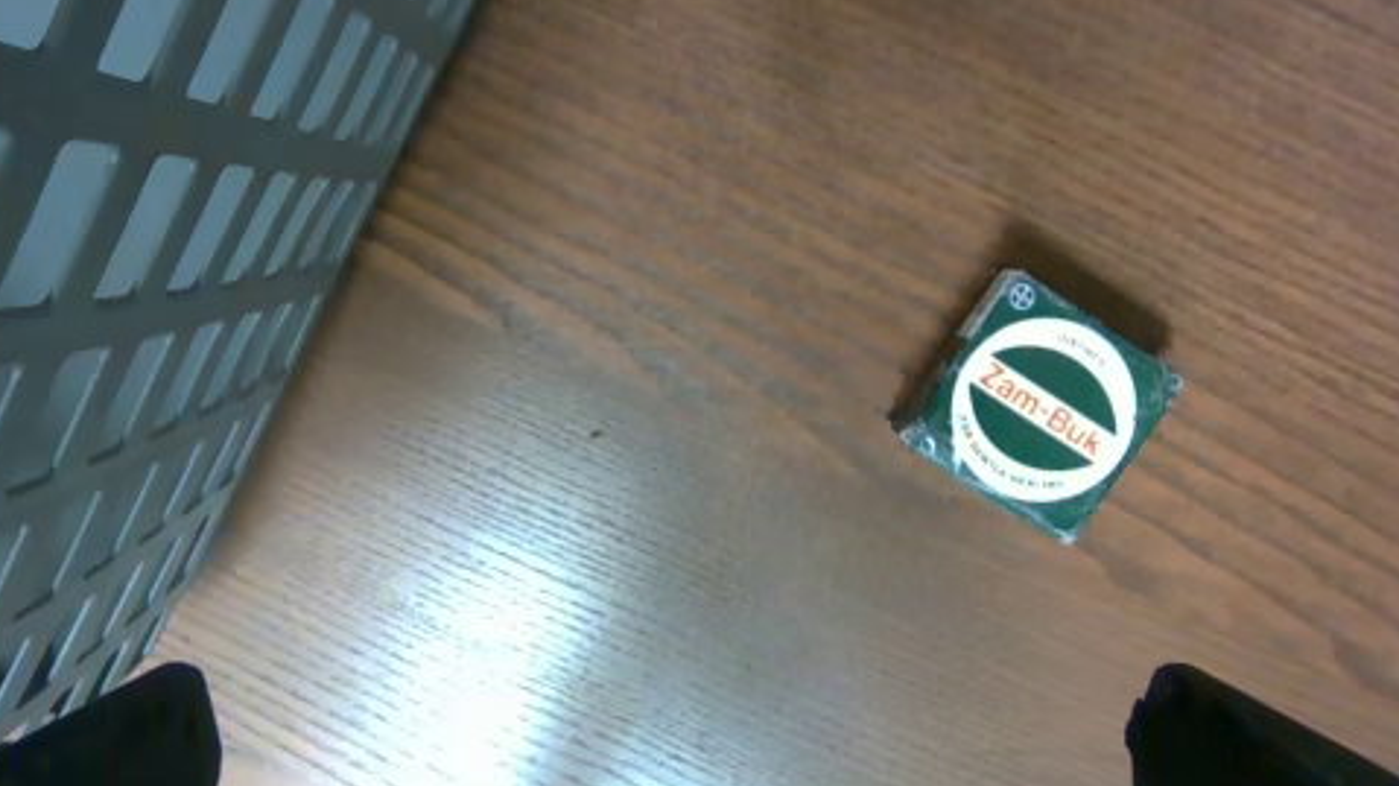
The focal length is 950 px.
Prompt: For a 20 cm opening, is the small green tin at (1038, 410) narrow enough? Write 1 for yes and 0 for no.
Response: 1

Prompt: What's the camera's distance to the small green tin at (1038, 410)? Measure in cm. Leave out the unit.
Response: 29

